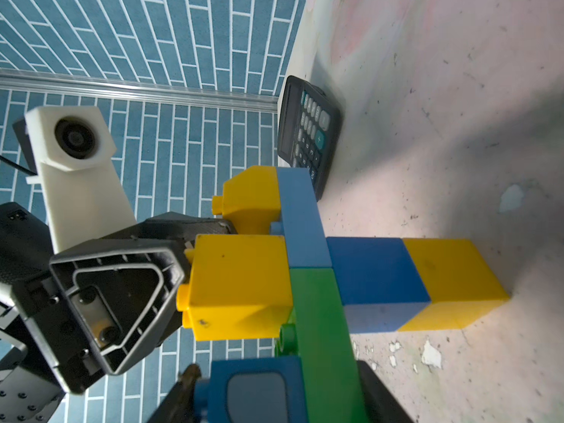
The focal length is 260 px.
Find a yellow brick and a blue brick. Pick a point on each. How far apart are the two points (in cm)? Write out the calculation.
Yellow brick: pixel (236, 300), depth ≈ 9.6 cm
Blue brick: pixel (307, 250), depth ≈ 11.2 cm
Gap in the image plane ≈ 3.3 cm
Depth gap = 11.2 - 9.6 = 1.6 cm
Straight-line distance = √(gap in the image plane² + depth gap²) = √(3.3² + 1.6²) = 3.7 cm
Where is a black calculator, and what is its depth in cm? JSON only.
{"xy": [310, 125], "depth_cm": 33.9}
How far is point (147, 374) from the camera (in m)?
0.65
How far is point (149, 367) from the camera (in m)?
0.65
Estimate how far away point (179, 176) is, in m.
0.71
